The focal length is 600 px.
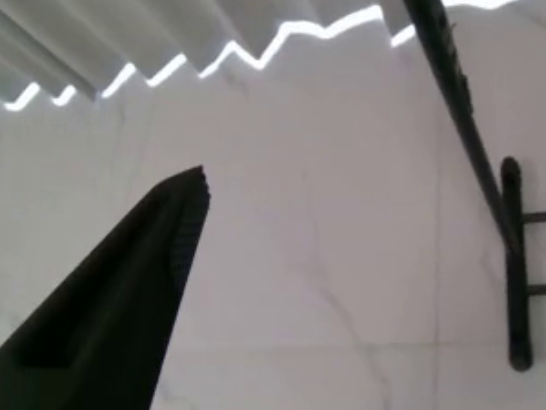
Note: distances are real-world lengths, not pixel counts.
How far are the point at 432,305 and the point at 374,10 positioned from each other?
0.741 meters

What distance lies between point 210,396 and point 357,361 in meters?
0.318

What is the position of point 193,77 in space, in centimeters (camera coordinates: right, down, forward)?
(-20.8, -35.1, 169.7)

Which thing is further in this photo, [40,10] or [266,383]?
[40,10]

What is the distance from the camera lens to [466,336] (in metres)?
1.041

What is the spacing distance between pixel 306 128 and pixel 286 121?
0.219ft

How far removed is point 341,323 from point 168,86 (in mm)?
896

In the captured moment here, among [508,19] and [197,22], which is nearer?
[508,19]

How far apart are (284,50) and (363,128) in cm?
36.7

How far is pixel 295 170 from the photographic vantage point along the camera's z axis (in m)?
1.399

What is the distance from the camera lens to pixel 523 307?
984 mm

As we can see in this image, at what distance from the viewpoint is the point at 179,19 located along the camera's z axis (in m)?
1.542

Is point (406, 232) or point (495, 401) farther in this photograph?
point (406, 232)

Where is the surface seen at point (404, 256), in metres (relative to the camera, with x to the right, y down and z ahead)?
(0.267, 0.103, 1.172)

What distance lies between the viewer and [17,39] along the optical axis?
1.668 m

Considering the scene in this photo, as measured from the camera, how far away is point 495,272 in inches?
41.95

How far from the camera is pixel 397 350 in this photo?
1.093m

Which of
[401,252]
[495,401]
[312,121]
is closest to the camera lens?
[495,401]

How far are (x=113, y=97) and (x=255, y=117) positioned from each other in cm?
50.3

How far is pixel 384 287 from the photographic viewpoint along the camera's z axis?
1.163 m

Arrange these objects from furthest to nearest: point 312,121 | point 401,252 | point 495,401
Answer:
point 312,121 > point 401,252 > point 495,401

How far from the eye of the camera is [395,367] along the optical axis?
1.079 m

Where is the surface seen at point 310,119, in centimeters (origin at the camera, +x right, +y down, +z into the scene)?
(9.5, -20.7, 144.5)
